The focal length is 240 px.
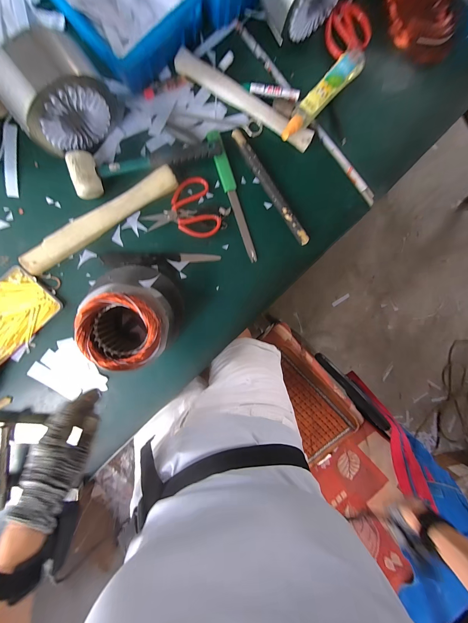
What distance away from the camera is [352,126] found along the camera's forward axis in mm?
560

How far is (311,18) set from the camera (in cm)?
44.7

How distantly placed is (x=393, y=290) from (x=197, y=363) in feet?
4.09

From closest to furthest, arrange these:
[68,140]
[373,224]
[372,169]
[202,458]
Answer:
1. [202,458]
2. [68,140]
3. [372,169]
4. [373,224]

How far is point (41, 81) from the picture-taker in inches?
13.21

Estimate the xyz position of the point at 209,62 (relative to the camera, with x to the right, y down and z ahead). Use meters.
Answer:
(-0.048, -0.495, 0.484)

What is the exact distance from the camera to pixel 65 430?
0.997 feet

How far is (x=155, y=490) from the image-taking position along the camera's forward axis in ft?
1.07

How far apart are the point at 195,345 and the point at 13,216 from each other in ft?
1.44

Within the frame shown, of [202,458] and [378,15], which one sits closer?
[202,458]

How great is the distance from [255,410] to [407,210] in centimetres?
145.1

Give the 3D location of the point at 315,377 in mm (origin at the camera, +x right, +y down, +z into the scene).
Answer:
(257, 211, 775)

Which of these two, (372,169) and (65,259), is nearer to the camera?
(65,259)

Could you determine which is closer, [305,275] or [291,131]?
[291,131]

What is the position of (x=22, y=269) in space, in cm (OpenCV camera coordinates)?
(-41.0, -8.1, 47.3)

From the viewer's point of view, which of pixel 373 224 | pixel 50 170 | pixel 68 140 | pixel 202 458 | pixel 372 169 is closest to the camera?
pixel 202 458

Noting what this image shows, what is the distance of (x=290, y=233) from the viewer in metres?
0.53

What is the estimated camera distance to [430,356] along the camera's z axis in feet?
4.57

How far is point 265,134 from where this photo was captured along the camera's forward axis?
50.9 cm

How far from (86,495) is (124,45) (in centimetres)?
136.4

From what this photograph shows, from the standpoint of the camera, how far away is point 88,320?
0.39 metres

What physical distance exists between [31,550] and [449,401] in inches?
77.66

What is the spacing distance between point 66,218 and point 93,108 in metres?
0.20
